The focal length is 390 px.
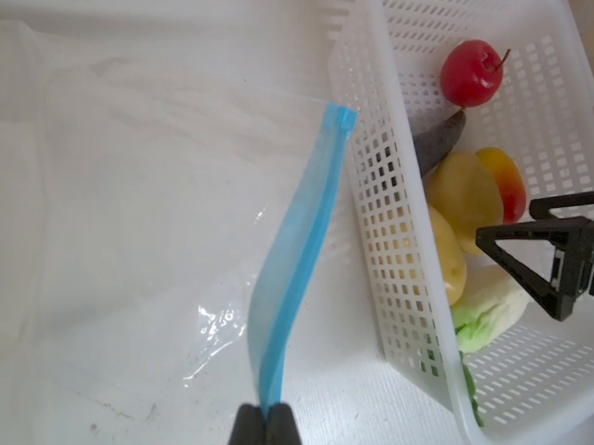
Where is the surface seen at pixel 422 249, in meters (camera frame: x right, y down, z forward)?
(0.077, 0.015, 0.249)

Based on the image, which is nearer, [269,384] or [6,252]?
[269,384]

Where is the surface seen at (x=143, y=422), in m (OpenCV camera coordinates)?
(-0.100, 0.121, 0.245)

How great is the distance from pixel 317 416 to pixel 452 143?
26.6cm

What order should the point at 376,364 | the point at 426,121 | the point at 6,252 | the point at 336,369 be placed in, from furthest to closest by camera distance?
1. the point at 426,121
2. the point at 376,364
3. the point at 336,369
4. the point at 6,252

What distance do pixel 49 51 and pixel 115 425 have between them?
23.6 cm

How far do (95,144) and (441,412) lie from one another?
36.5 cm

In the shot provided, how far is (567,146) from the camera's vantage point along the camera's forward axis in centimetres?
40.0

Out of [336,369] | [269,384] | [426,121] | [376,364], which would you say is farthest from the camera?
[426,121]

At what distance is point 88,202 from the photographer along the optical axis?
9.65 inches

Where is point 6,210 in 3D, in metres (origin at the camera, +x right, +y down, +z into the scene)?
(-0.180, -0.007, 0.221)

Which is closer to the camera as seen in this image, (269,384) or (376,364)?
(269,384)

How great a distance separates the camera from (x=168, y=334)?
0.853 ft

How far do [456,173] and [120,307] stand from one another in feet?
0.99

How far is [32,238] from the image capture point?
8.89 inches

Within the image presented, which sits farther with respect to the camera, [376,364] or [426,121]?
[426,121]

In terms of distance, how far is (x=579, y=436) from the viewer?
47.3cm

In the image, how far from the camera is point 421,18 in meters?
0.36

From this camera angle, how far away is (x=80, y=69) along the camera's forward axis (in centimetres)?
25.4

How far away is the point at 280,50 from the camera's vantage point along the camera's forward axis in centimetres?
34.2

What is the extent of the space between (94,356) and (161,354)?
0.137 ft

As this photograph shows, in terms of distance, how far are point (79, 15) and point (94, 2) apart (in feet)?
0.05

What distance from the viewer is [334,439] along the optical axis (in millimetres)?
312
